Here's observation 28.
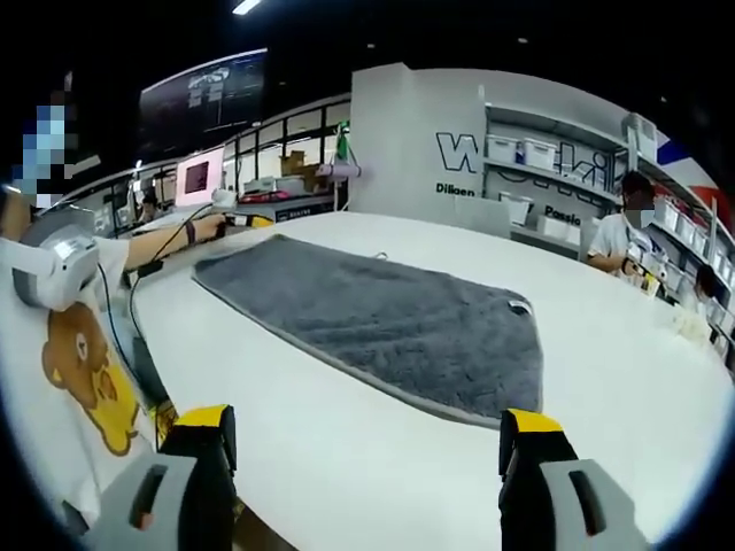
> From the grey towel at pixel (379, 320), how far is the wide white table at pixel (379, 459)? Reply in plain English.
Somewhere around 19.4 cm.
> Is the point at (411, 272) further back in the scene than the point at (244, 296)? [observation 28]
Yes.
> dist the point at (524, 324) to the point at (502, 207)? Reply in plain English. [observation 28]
Around 147.7 cm.
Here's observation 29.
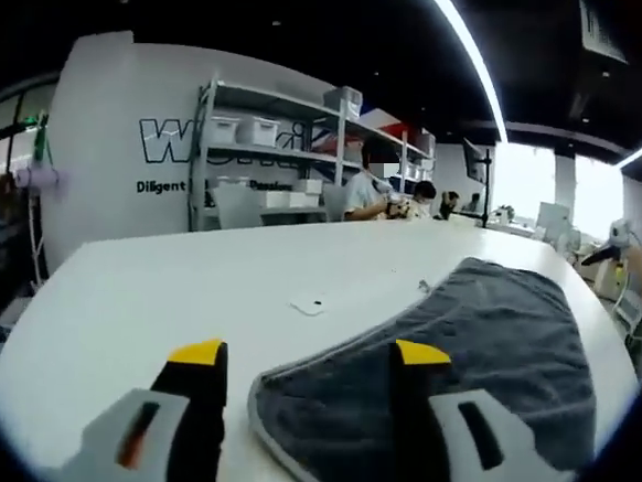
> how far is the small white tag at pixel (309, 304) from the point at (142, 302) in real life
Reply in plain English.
I get 26.0 cm.
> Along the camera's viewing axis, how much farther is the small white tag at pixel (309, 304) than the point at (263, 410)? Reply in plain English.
The gap is 21.0 cm.
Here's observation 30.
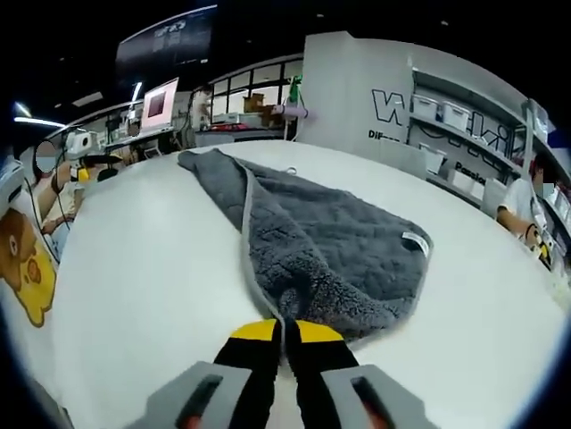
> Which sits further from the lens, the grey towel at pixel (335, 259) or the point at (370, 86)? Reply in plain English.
The point at (370, 86).
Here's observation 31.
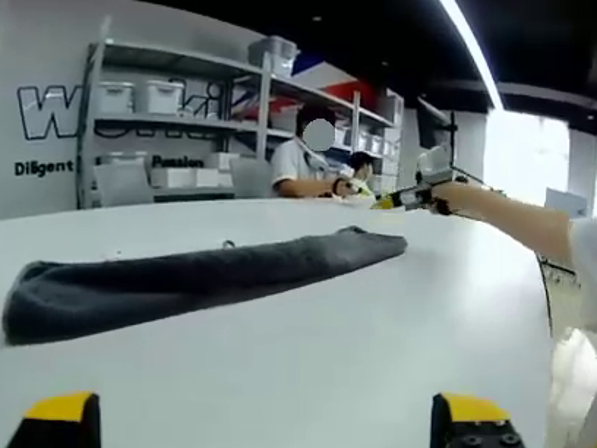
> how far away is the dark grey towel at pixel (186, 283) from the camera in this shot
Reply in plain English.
Depth: 31.9 cm.
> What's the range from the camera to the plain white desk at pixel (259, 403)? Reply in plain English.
It's about 18.5 cm away.
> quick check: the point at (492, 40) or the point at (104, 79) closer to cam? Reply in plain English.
That's the point at (104, 79).
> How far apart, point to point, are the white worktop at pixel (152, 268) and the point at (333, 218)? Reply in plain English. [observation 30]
Approximately 23.6 cm.
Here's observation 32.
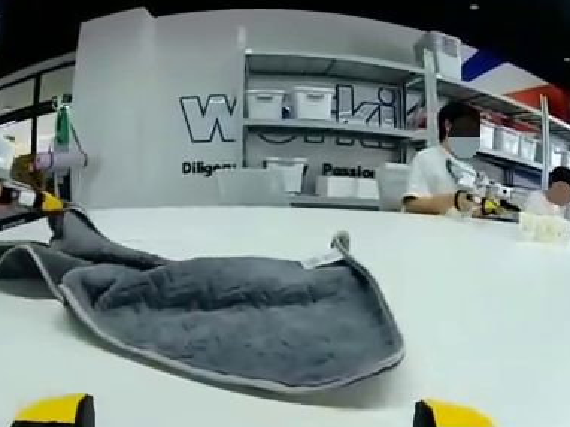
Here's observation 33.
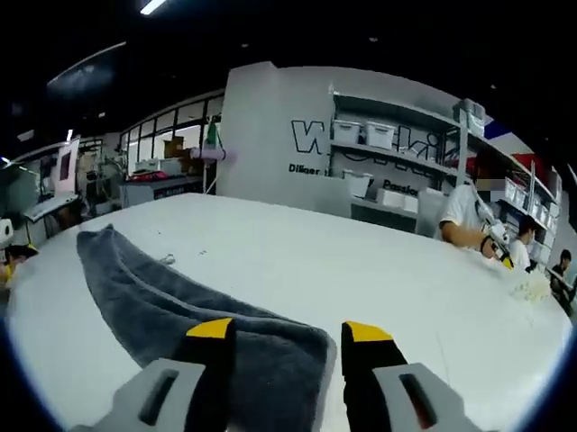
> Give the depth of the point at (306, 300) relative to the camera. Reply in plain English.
Roughly 30.3 cm from the viewpoint.
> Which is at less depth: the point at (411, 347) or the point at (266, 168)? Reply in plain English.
It's the point at (411, 347).
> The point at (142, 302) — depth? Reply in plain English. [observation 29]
That's 26.7 cm.
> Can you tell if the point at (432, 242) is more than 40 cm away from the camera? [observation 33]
Yes.
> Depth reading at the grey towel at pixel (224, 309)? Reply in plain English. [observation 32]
Close to 27.8 cm.
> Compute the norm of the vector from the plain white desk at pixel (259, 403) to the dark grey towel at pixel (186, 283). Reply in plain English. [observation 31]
Approximately 17.5 cm.
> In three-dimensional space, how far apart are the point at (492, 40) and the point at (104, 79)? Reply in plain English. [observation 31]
Best guess: 473.3 cm.
